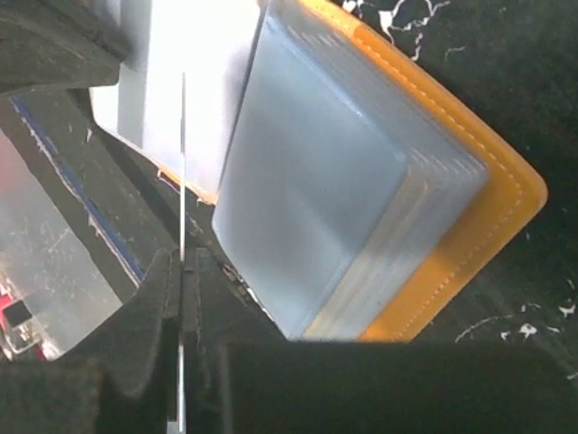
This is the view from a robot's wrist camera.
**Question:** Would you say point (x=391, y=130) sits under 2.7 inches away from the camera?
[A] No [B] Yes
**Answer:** [A] No

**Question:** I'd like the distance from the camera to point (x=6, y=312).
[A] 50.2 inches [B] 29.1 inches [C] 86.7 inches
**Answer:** [B] 29.1 inches

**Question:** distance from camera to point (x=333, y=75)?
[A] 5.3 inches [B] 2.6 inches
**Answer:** [A] 5.3 inches

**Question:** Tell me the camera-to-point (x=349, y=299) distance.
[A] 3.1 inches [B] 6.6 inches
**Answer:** [B] 6.6 inches

